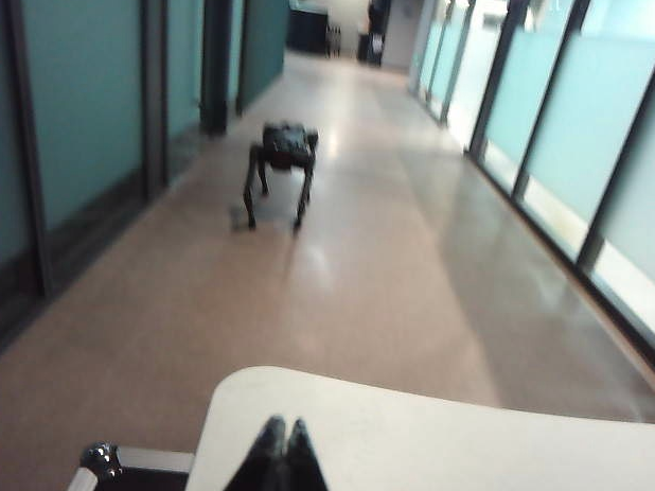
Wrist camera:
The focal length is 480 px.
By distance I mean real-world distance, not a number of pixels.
> Give me the direct distance from the spot at pixel (630, 66) to the spot at pixel (554, 434). Roughly is fine. Tell me briefly.
2.5 meters
> How do the spot at pixel (598, 244) and the spot at pixel (554, 434) compare, which is closer to the camera? Answer in a sentence.
The closer one is the spot at pixel (554, 434).
> Compared with the spot at pixel (192, 452), is the spot at pixel (285, 176) closer to the camera? (yes/no)
no
> Along the viewing direction, how far away is the spot at pixel (635, 345)? Roughly is fine. Tell me briefly.
Looks like 2.0 meters.
> Estimate depth: the spot at pixel (630, 66). Roughly is fine. Tell me briefly.
About 2.3 meters.
